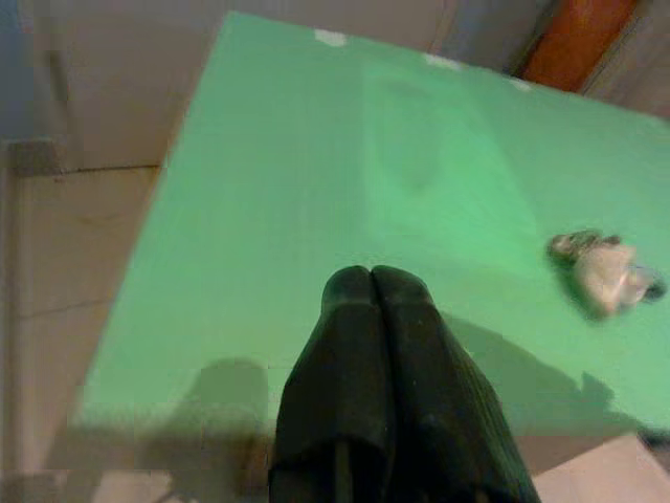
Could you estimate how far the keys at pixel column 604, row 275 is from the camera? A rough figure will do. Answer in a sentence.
The estimated depth of the keys at pixel column 604, row 275 from the camera is 25 cm.
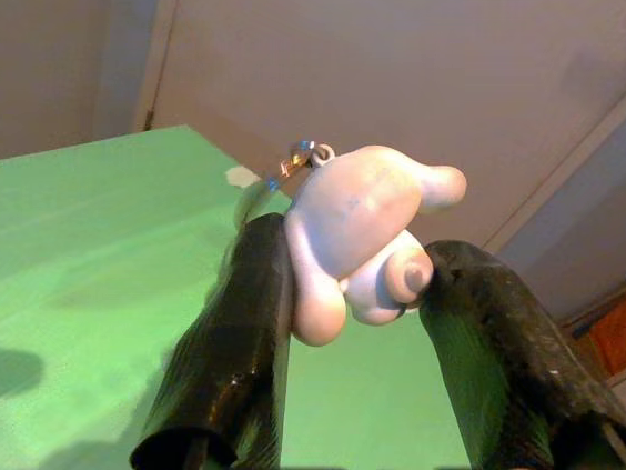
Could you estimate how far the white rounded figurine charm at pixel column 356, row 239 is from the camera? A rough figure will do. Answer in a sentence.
The estimated depth of the white rounded figurine charm at pixel column 356, row 239 from the camera is 9 cm.
